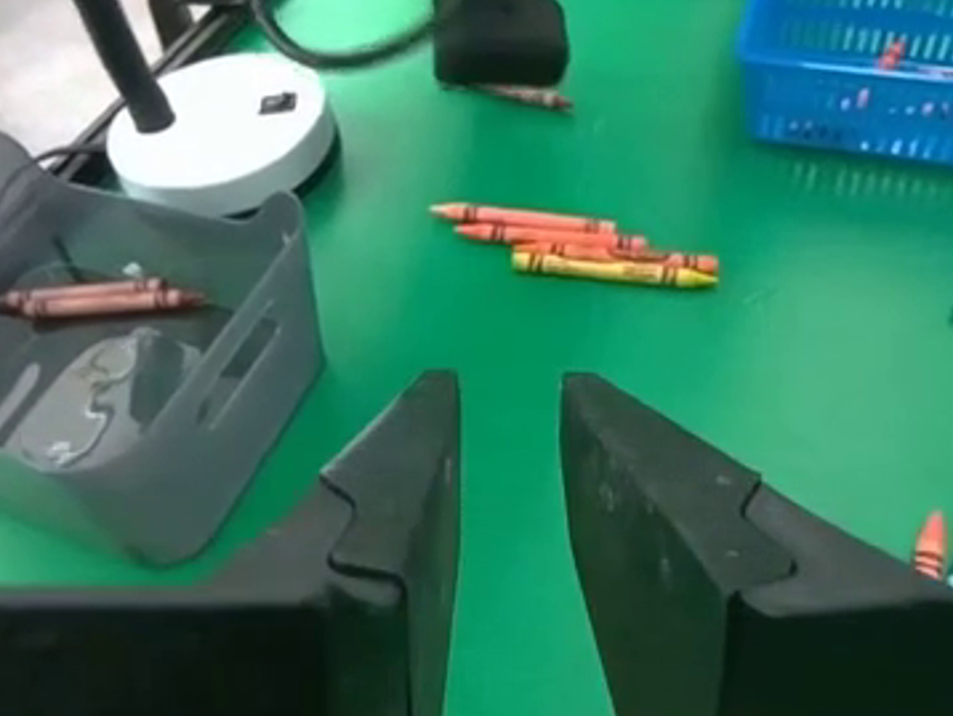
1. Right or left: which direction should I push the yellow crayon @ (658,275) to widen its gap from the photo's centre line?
Right
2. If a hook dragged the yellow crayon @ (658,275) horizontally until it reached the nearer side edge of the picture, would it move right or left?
Right
